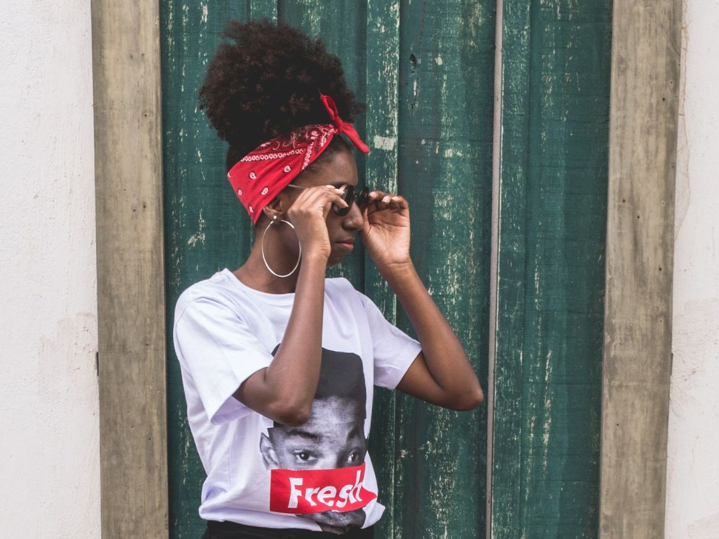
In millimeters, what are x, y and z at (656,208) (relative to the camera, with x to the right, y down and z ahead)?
(841, -174, 2273)

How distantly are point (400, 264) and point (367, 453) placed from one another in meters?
0.50

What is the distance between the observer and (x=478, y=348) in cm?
236

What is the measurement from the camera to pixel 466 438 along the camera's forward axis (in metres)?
2.36

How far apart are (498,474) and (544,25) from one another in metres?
1.32

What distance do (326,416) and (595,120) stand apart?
1221 millimetres

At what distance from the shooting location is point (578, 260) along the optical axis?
2.35 meters

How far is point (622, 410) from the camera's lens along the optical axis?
90.0 inches

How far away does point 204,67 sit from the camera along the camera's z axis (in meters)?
2.23

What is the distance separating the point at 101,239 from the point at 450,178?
1.01m

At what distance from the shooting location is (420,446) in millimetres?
2328

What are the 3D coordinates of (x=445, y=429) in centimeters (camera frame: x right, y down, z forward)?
(25, 47, 234)

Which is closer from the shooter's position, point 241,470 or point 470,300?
point 241,470

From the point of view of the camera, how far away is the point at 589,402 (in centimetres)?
236

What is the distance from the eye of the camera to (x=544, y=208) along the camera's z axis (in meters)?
2.34

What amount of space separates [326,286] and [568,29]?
41.7 inches

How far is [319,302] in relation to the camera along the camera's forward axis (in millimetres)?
1701

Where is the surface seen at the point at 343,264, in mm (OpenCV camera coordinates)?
(-47, -14, 2289)

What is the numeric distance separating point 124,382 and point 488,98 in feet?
4.33

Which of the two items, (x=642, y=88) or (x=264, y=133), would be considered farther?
(x=642, y=88)

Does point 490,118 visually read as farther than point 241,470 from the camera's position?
Yes
